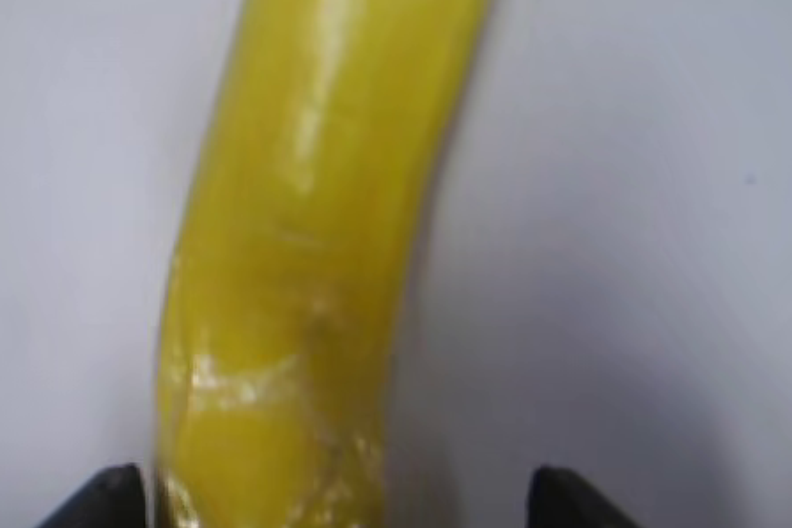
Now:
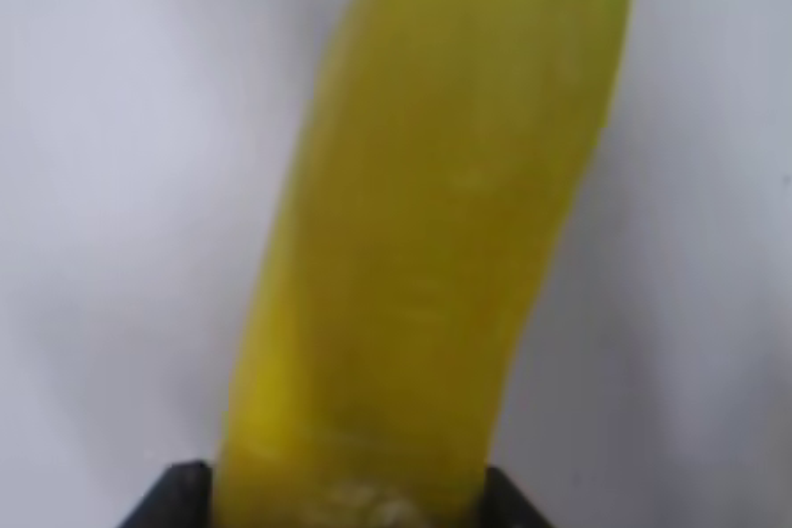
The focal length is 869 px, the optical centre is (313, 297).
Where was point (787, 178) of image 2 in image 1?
out of view
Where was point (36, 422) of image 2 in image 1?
out of view
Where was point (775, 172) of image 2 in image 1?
out of view
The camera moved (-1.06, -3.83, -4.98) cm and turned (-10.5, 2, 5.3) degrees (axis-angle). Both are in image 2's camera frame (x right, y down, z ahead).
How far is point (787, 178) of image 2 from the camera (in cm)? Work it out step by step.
Same point in image 1: out of view, so can't triangulate
Depth ≈ 17.8 cm
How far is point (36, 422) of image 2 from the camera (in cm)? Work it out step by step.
Same point in image 1: out of view, so can't triangulate
Depth ≈ 19.4 cm
